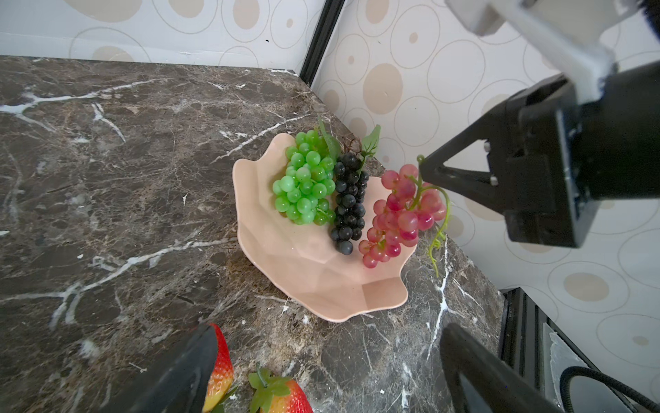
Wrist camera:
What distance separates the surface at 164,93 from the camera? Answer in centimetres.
It's 36.4 cm away.

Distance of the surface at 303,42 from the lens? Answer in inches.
Roughly 23.3 in from the viewpoint.

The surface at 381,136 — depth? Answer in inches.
It's 23.8 in away.

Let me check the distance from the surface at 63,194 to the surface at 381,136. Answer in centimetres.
Straight line: 57.4 cm.

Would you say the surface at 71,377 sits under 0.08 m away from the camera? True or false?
false

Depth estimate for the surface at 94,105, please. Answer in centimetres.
29.9 cm, roughly.

